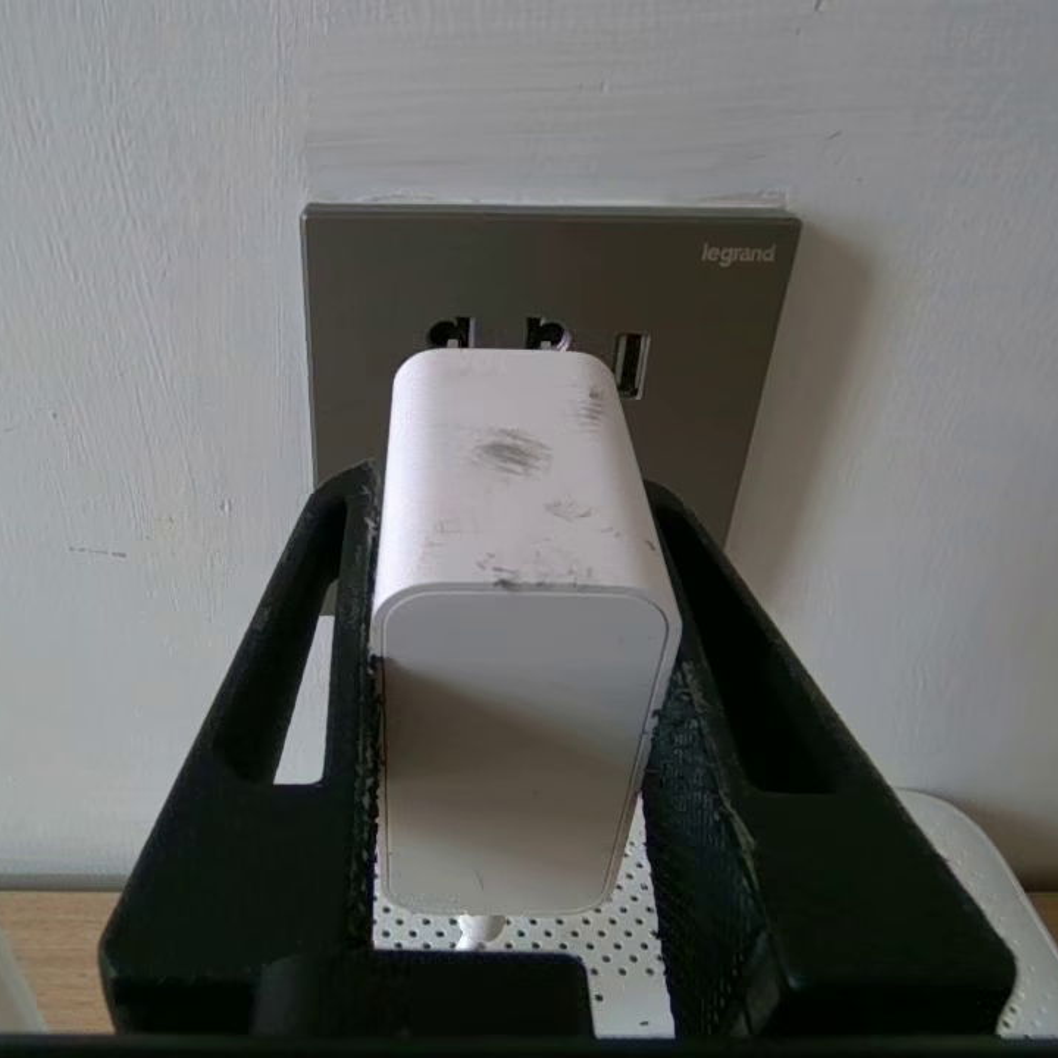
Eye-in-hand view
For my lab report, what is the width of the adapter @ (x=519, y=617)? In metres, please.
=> Maybe 0.030 metres.
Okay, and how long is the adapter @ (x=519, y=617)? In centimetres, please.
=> My estimate is 7.2 centimetres.
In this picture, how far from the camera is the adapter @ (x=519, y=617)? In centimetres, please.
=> 9.0 centimetres.
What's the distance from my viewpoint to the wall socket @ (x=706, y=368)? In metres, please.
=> Estimated at 0.175 metres.
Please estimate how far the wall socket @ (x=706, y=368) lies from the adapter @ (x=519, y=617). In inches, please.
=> 4.1 inches
